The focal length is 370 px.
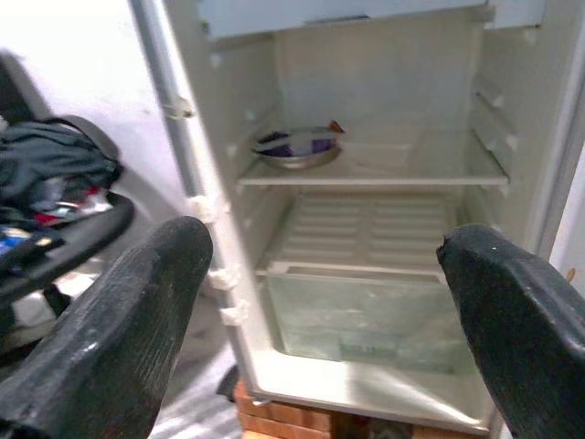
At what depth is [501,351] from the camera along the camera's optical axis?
2.89 inches

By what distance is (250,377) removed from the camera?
687mm

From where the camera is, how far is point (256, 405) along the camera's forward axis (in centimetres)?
75.3

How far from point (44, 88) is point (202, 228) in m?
1.255

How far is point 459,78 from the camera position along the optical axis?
647 millimetres

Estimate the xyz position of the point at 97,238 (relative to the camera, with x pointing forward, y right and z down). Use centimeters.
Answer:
(88.1, -46.6, 5.9)

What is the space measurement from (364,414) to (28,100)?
3.947 feet

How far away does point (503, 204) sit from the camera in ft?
1.603

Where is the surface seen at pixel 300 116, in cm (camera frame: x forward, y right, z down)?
(76.6, 1.8, -20.2)

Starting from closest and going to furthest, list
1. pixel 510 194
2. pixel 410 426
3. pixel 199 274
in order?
1. pixel 199 274
2. pixel 510 194
3. pixel 410 426

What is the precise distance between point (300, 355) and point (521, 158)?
1.760ft

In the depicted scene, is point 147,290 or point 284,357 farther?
point 284,357

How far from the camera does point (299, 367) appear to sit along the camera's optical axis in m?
0.730

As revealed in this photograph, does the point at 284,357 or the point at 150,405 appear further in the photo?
the point at 284,357

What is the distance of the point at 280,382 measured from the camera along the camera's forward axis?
710 mm

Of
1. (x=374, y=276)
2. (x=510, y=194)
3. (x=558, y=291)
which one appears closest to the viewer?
(x=558, y=291)

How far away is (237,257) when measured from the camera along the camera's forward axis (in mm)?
581

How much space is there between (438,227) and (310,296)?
25.8 centimetres

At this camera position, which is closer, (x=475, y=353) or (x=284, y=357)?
(x=475, y=353)

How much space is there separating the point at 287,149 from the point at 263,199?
4.86 inches

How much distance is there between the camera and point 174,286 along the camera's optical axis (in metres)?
0.076

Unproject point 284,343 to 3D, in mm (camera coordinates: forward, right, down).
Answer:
(742, -14, 262)

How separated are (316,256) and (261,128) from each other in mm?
246
